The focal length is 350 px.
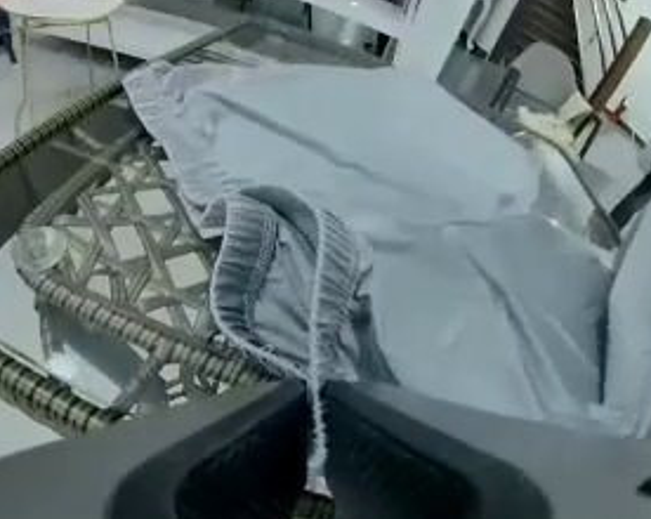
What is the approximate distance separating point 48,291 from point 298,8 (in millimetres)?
2333

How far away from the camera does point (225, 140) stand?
0.874 feet

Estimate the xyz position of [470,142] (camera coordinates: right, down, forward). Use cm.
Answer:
(19.0, -14.8, 43.1)

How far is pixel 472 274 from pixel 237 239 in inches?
6.90

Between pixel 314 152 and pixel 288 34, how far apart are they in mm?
373

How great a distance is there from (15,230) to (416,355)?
23.9cm

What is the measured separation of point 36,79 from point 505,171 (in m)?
1.90

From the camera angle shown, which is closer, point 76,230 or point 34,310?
point 34,310

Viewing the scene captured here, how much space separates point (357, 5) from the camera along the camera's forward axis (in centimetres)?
117.9

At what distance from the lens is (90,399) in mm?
130

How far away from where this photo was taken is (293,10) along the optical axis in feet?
6.09

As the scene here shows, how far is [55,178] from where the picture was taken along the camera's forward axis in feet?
0.64

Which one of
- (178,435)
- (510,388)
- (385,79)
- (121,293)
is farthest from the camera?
(385,79)

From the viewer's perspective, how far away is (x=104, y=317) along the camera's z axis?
0.16m

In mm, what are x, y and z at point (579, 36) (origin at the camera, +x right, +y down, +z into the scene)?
(3459, -2847, 3652)

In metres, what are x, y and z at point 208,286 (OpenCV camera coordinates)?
(-0.065, 0.016, 0.195)

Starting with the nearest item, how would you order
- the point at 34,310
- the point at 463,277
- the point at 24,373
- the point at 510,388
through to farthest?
the point at 24,373 < the point at 34,310 < the point at 510,388 < the point at 463,277

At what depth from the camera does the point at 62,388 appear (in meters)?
0.12

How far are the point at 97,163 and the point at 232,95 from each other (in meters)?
0.14

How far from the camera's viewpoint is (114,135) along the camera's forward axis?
24.1cm

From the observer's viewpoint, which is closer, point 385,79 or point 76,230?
point 76,230

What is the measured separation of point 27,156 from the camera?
0.625 feet
